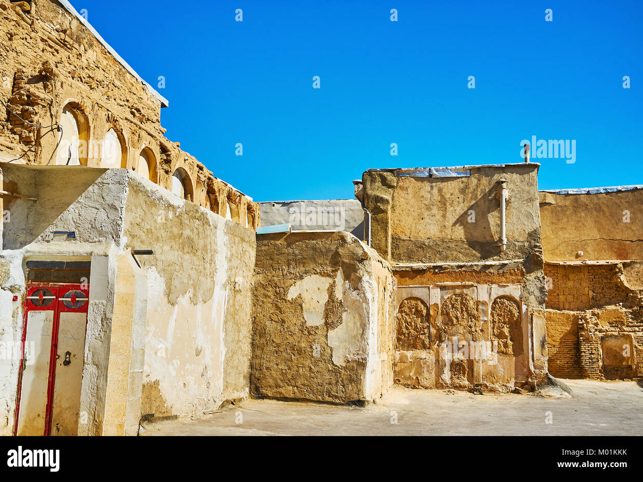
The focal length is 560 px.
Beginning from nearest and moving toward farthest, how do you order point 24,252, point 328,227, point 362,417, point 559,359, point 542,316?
point 24,252 < point 362,417 < point 542,316 < point 559,359 < point 328,227

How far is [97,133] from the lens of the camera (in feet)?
35.3

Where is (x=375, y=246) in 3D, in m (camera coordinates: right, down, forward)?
(1.43, 0.14, 14.86)

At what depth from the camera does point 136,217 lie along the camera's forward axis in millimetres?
6725

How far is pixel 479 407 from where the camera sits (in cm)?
1099

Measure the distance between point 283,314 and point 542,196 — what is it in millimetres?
15850

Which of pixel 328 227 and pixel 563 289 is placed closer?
pixel 563 289

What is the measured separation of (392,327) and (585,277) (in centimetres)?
936

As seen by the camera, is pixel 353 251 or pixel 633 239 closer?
pixel 353 251

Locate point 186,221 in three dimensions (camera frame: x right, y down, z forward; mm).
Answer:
(-1904, -280, 7903)

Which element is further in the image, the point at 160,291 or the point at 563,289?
the point at 563,289

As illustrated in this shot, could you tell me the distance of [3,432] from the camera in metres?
5.99

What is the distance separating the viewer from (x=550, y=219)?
22.1m

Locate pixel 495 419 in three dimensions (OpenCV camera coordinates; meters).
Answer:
(2.90, 2.97, 9.40)

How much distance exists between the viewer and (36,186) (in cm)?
663

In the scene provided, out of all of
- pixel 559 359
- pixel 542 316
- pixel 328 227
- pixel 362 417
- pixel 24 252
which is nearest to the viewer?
pixel 24 252

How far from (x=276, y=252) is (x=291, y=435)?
13.2ft

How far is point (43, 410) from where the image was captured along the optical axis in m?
6.10

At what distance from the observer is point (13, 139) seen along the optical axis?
7.89 meters

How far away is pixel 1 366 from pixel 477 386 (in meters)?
10.6

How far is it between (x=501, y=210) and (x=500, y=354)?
143 inches

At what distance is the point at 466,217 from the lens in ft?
48.6

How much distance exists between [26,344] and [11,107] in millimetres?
3749
